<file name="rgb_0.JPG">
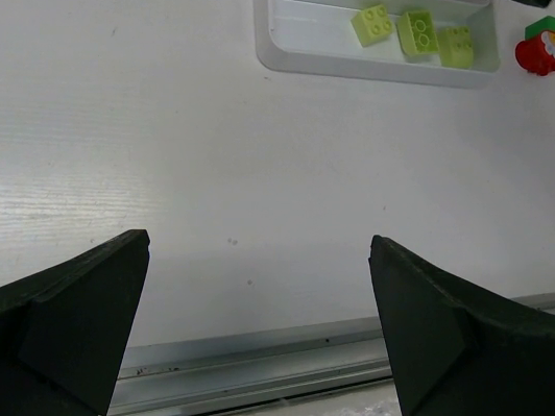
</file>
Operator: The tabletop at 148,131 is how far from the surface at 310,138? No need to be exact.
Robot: 153 mm
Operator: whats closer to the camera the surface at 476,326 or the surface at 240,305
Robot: The surface at 476,326
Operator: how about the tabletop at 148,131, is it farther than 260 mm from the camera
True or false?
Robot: True
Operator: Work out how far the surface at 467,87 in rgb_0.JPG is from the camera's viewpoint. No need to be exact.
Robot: 474 mm
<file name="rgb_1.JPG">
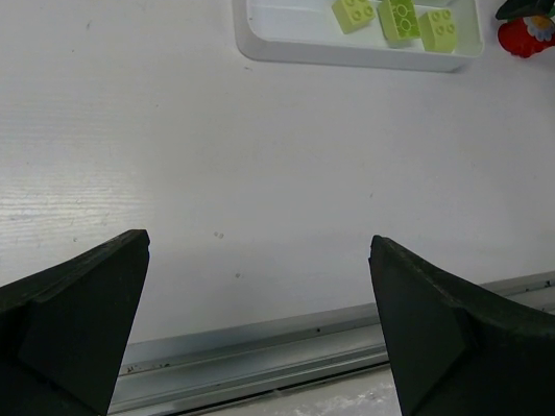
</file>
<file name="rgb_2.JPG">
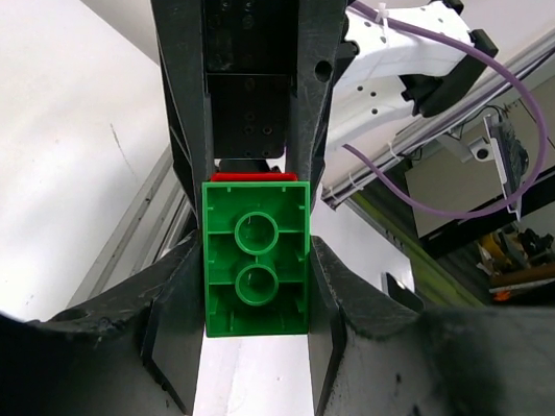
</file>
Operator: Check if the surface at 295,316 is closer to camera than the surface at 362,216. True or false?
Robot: True
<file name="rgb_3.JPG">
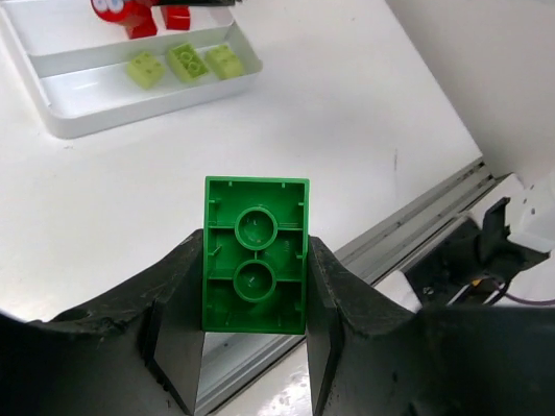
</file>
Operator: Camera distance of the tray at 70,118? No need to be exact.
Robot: 394 mm
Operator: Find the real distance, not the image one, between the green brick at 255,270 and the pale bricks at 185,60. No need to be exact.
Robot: 434 mm
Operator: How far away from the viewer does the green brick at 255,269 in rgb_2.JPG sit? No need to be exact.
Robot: 130 mm
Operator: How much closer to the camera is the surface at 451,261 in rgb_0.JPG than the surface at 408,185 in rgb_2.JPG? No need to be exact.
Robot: 4010 mm
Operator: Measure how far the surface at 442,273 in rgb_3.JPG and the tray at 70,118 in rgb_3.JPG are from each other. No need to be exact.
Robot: 521 mm
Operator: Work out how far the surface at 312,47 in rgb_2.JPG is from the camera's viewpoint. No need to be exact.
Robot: 176 mm
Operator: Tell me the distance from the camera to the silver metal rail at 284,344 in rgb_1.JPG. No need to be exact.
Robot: 397 mm
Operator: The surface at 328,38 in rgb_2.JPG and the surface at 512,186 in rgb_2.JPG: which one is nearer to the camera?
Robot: The surface at 328,38 in rgb_2.JPG
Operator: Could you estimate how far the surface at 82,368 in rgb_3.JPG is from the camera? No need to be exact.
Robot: 52 mm
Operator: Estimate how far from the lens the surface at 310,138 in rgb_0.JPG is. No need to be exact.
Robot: 404 mm
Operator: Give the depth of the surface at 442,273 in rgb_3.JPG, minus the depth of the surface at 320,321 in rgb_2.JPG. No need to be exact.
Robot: 498 mm
